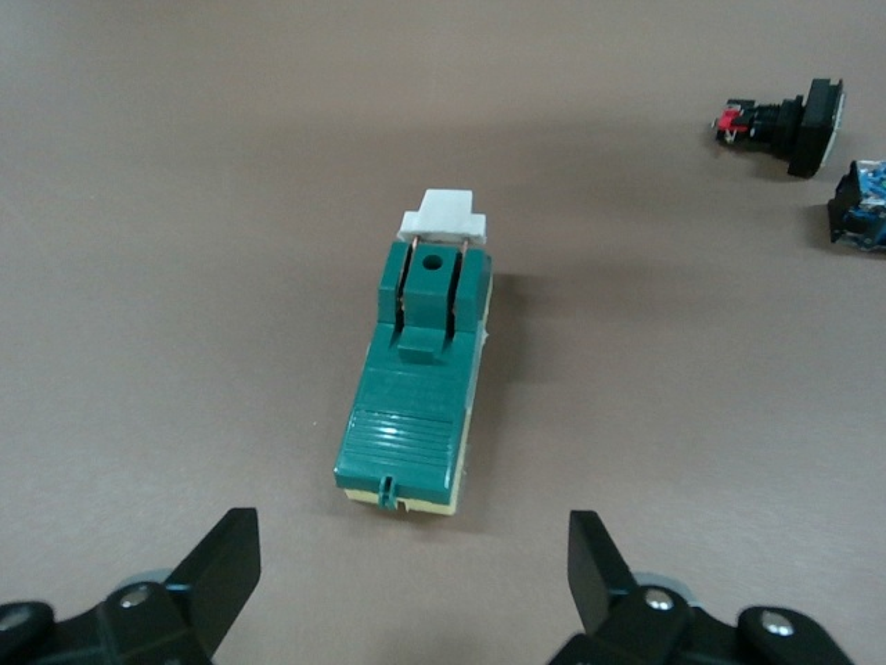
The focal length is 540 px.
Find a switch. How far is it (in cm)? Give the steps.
Pixel: (416, 374)
Endpoints: (371, 339), (481, 359)
Span in the image = sqrt((481 - 371)^2 + (359 - 339)^2) = 112 px
Actual span: about 4.7 cm
Depth = focal length * actual span / span in the image = 540 * 4.7 / 112 = 22.7 cm
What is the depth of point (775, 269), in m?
0.28
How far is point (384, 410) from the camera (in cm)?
20.9
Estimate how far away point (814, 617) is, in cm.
18.7
